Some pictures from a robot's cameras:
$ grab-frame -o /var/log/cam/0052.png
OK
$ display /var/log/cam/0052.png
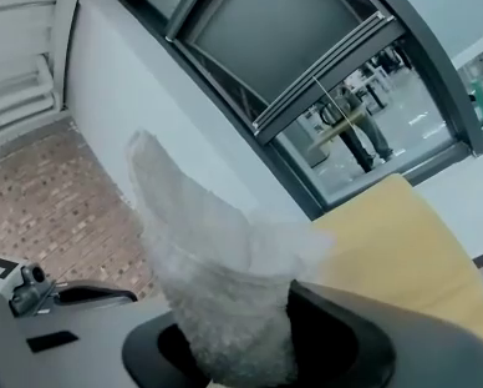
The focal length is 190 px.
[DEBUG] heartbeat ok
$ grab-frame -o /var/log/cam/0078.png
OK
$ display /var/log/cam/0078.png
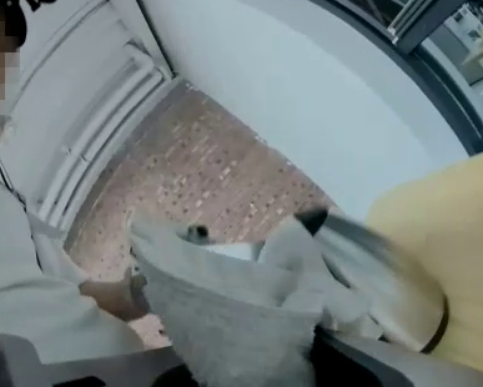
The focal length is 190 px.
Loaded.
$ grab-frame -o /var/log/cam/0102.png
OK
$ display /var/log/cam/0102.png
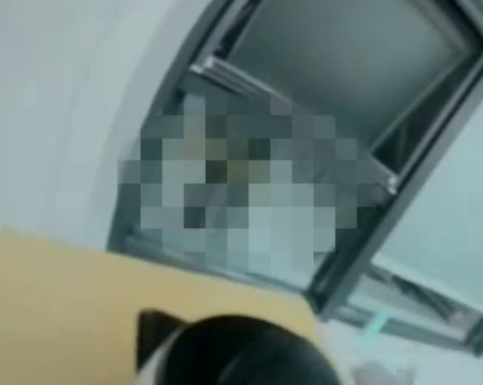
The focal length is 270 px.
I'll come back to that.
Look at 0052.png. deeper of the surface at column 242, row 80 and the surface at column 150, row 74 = surface at column 242, row 80
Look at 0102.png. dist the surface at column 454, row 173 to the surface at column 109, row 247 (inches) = 55.0
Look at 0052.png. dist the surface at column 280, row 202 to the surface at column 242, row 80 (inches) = 31.7
